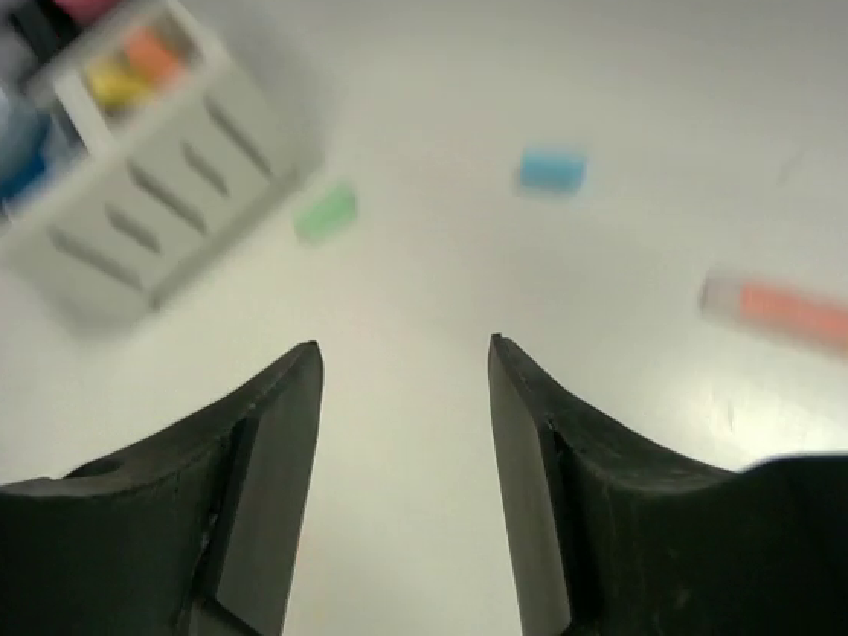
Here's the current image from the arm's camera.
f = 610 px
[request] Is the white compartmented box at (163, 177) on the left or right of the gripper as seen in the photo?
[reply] It's left for the white compartmented box at (163, 177).
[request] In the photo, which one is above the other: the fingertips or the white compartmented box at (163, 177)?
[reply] The white compartmented box at (163, 177) appears above the fingertips in the photo.
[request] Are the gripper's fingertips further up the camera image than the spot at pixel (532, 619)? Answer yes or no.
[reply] Yes.
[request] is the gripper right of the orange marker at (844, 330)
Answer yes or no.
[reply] No.
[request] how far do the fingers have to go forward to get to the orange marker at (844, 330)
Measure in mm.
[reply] The orange marker at (844, 330): 94 millimetres.
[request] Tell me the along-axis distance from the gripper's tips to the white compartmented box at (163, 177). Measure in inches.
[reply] It's 8.5 inches.
